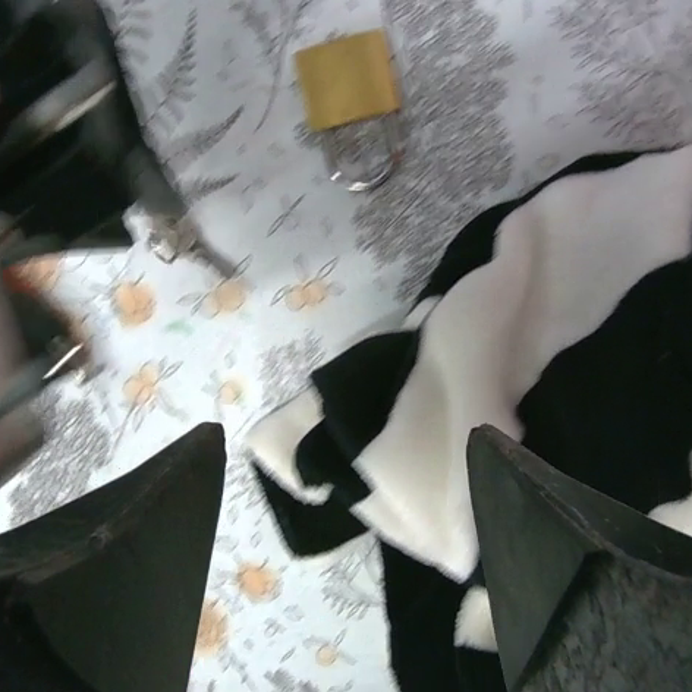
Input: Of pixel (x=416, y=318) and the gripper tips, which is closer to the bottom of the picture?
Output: the gripper tips
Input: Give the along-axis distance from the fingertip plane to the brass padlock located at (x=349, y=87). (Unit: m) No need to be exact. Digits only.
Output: 0.16
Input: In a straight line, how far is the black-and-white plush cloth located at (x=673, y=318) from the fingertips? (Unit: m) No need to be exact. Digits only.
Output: 0.10
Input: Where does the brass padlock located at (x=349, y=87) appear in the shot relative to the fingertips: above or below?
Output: above
